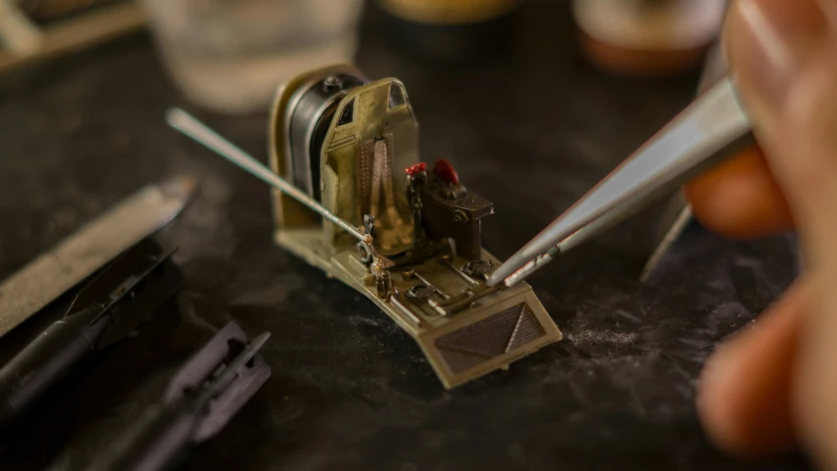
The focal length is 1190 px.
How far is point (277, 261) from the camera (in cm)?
17.0
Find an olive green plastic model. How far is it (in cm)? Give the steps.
Pixel: (399, 221)
Opposite edges: (287, 83), (505, 366)
Apparent size = sqrt((505 - 287)^2 + (366 - 83)^2) = 357 px
Actual size: about 4.6 cm
Depth = focal length * actual size / apparent size = 1190 * 4.6 / 357 = 15.3 cm
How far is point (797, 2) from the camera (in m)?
0.123
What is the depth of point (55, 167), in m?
0.198
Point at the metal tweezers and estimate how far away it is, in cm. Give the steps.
Pixel: (641, 178)
Opposite edges: (488, 284), (740, 107)
Apparent size = sqrt((740 - 488)^2 + (284 - 107)^2) = 308 px
Actual size: about 3.6 cm
Depth = focal length * actual size / apparent size = 1190 * 3.6 / 308 = 13.9 cm
